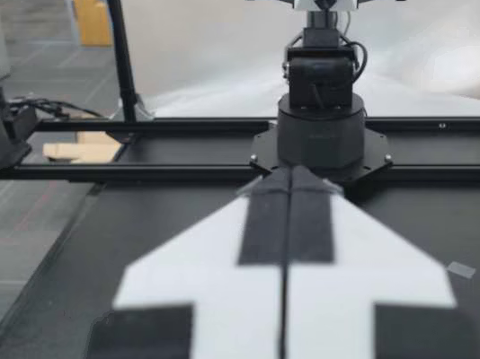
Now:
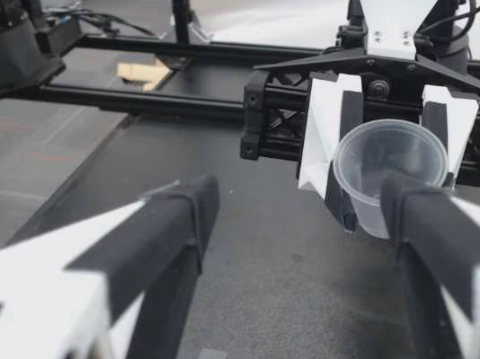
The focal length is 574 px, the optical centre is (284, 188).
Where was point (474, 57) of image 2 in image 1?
[368, 115]
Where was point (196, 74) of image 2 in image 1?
[144, 145]
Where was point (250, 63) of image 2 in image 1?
[190, 133]
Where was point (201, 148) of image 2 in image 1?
[166, 203]
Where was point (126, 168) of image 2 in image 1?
[108, 224]
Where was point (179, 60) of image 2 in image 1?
[128, 135]
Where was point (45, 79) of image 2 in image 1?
[17, 160]
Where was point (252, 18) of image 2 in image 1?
[185, 96]
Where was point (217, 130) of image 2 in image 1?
[176, 188]
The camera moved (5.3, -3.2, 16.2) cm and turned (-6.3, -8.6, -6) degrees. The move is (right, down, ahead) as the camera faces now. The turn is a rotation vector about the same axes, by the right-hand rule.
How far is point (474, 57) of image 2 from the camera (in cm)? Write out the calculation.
Match in image 1: (368, 115)
Lens distortion: small
With the camera's turn undone = (368, 115) rotated by (6.3, 8.6, 6) degrees = (472, 60)
Parallax in y = 60 − 57 = 3 px, too small to triangulate
Estimated depth ≈ 83.4 cm
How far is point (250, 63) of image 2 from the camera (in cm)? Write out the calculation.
Match in image 1: (190, 133)
Lens distortion: small
With the camera's turn undone = (190, 133) rotated by (6.3, 8.6, 6) degrees = (286, 64)
Parallax in x = 286 − 250 = 36 px
Pixels from centre = 286 − 284 = 2 px
Depth = (focal length × move right − pixels from centre × move ahead) / parallax = (574 × 5.3 − 2 × 16.2) / 36 = (3042.2 − 32.4) / 36 = 3009.8 / 36 = 83.6 cm
